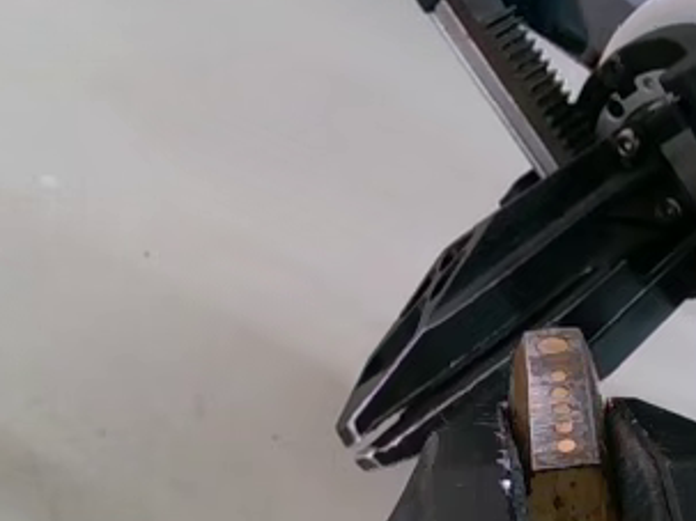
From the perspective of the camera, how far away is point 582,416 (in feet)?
0.304

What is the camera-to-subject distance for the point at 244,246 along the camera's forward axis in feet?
0.977

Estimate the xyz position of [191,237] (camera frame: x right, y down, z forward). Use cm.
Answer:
(-4.7, -0.6, 28.8)

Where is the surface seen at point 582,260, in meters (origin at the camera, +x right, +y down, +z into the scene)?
(0.037, 0.000, 0.142)

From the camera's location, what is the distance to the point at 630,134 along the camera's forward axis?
14.6 centimetres

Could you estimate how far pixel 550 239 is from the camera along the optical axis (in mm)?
143

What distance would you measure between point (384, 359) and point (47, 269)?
0.146 metres

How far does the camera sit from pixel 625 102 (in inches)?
6.27

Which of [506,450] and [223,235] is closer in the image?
[506,450]

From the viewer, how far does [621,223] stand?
0.146 m

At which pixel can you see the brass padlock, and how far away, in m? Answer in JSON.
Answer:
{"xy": [559, 434], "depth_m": 0.091}

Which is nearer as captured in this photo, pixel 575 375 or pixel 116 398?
pixel 575 375

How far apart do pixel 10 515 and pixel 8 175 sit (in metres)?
0.114

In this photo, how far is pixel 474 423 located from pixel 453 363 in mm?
38

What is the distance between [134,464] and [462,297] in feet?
0.363

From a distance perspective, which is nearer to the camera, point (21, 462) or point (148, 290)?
point (21, 462)

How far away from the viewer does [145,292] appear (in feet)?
0.848

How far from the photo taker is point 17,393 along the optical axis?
0.692 feet
